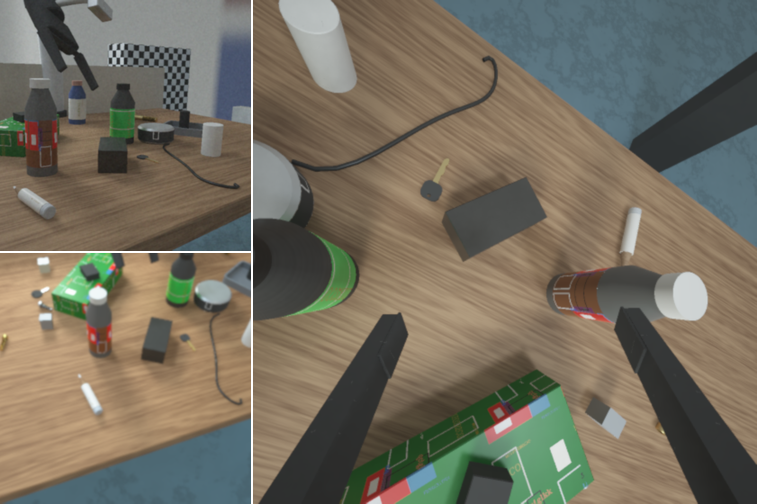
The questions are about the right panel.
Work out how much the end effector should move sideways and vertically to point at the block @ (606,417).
Right: 4.0 in / down: 7.3 in.
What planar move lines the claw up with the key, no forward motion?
Left: 3.0 in / up: 0.6 in.
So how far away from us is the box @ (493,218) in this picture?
Approximately 9.4 in.
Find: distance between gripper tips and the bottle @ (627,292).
Approximately 4.1 in.
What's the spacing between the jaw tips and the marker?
Approximately 10.3 in.
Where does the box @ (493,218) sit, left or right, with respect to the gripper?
Left.
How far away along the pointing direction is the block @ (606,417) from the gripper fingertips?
Approximately 1.7 in.
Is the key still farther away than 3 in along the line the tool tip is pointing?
Yes.
